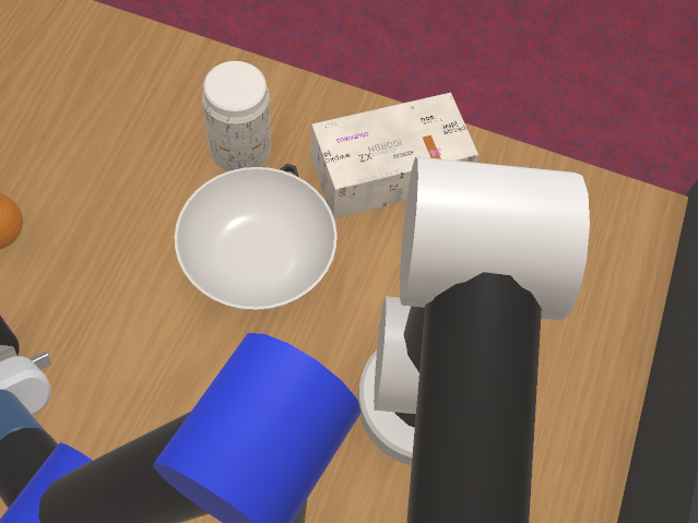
As far as I can tell, the surface at x=194, y=66 is 1120 millimetres from the camera.
From the lens, the jar at pixel x=237, y=116 is about 955 millimetres away.
The bowl at pixel x=256, y=238 has a depth from the camera of 1013 millimetres.
The estimated depth of the surface at x=678, y=70 from the camera is 2232 millimetres.
From where the picture was taken, the surface at x=173, y=69 is about 1116 millimetres away.
The distance between the camera and the surface at x=346, y=389 comes out to 364 millimetres.
Along the camera's viewing axis, the surface at x=339, y=120 is 1016 millimetres out.
The real-world distance between the jar at pixel x=237, y=116 and the surface at x=194, y=66 is approximately 201 millimetres.
